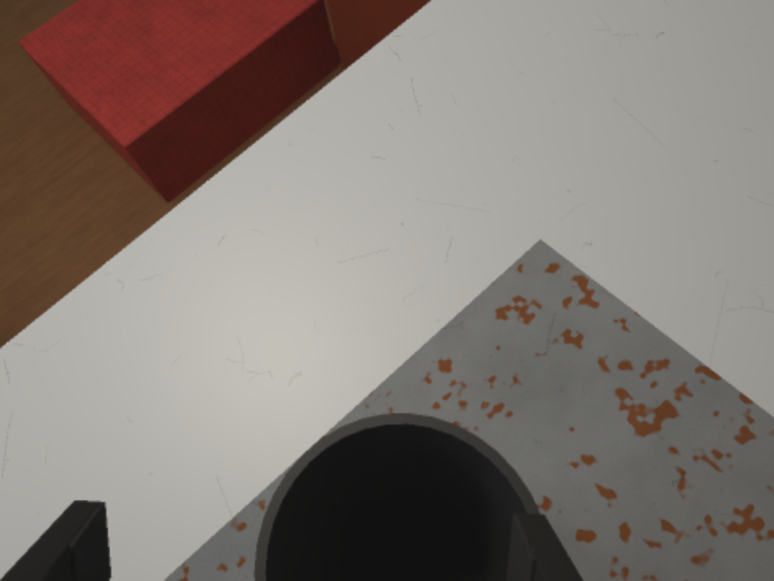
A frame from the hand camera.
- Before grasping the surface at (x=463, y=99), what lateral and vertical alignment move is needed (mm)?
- 71 millimetres right; 116 millimetres up.
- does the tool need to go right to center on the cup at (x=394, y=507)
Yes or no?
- Yes.
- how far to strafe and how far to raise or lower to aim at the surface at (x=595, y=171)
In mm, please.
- 136 millimetres right; 75 millimetres up.
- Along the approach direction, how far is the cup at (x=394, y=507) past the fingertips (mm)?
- 92 millimetres.
